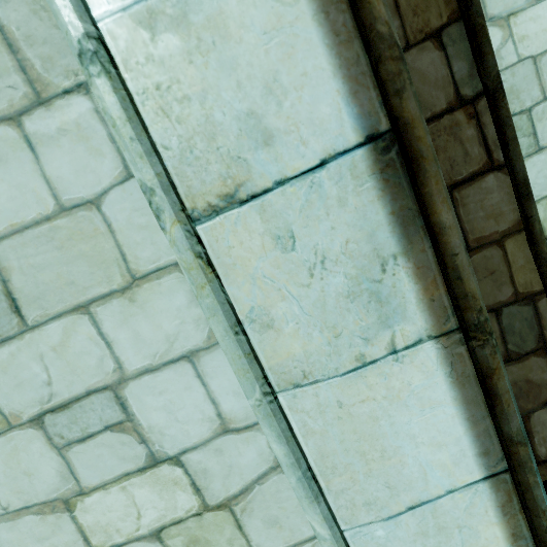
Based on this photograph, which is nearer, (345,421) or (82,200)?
(345,421)

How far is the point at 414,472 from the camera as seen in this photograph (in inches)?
39.8

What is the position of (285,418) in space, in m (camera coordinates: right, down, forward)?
(0.04, 0.42, 0.97)

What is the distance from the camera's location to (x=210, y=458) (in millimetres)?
1382

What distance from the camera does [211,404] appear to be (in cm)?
135

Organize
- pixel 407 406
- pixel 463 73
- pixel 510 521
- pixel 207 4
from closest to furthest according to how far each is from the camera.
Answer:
pixel 207 4
pixel 407 406
pixel 510 521
pixel 463 73

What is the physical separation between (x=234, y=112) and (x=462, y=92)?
1.55 metres

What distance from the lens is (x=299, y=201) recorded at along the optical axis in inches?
33.7

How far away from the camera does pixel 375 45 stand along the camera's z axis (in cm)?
76

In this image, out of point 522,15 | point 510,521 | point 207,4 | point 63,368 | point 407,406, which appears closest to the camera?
point 207,4

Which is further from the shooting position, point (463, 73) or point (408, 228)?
point (463, 73)

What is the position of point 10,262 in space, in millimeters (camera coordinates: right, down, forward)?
(-958, -42, 1245)

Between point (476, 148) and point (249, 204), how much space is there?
1577 mm

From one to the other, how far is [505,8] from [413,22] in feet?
4.07

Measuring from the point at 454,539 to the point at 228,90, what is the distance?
4.96ft

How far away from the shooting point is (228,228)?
872 mm

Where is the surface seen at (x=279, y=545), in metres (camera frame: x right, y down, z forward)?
(0.03, 1.20, 1.47)

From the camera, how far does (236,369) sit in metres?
0.92

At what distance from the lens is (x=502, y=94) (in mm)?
1701

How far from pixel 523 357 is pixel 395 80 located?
6.71 ft

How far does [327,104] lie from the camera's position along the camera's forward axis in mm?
810

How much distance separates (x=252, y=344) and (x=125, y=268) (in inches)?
24.1
